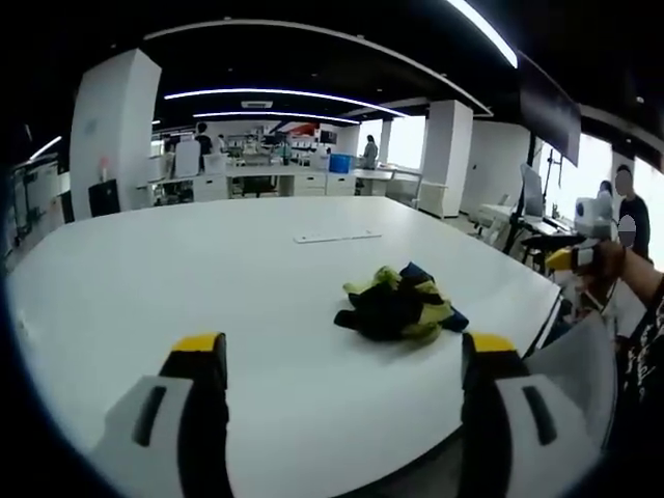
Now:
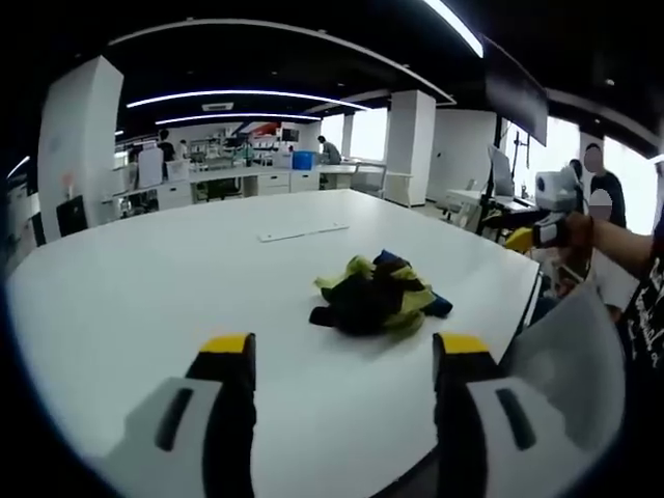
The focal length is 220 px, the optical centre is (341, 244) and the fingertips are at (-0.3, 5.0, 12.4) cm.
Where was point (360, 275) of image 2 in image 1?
[386, 284]
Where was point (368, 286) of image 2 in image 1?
[392, 296]
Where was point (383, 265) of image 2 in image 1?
[408, 277]
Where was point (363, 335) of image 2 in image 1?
[383, 341]
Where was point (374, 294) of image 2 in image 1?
[396, 303]
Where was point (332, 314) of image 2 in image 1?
[356, 318]
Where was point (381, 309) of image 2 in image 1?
[401, 318]
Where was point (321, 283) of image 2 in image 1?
[349, 288]
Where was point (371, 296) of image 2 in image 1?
[394, 305]
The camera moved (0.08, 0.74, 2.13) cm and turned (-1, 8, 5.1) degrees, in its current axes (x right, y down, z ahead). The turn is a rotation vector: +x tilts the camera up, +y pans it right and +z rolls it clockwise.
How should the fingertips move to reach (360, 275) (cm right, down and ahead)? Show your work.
In image 1: (386, 284)
Lens distortion: small
With the camera's turn undone = (386, 284) rotated by (1, -8, -5.1) degrees = (358, 277)
Parallax in x = 358 - 360 = -2 px, too small to triangulate
Estimated depth ≈ 31.8 cm
Right of the camera = (x - centre x) × depth / focal length = (360 - 341) × 31.8 / 220 = 2.7 cm
Down from the camera = (y - centre y) × depth / focal length = (275 - 244) × 31.8 / 220 = 4.5 cm
Offset = (right, down, depth) - fingertips = (2.7, 4.5, 31.8) - (-0.3, 5.0, 12.4) = (3.0, -0.5, 19.4) cm
Between the fingers? no
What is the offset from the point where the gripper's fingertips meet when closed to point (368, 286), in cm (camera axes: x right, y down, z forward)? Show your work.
In image 1: (392, 296)
Lens distortion: small
With the camera's turn undone = (392, 296) rotated by (1, -8, -5.1) degrees = (364, 288)
Parallax in x = 364 - 368 = -4 px, too small to triangulate
Estimated depth ≈ 29.7 cm
Right of the camera ≈ 3.8 cm
Down from the camera ≈ 5.8 cm
Offset = (right, down, depth) - fingertips = (3.8, 5.8, 29.7) - (-0.3, 5.0, 12.4) = (4.1, 0.8, 17.3) cm
Between the fingers? no
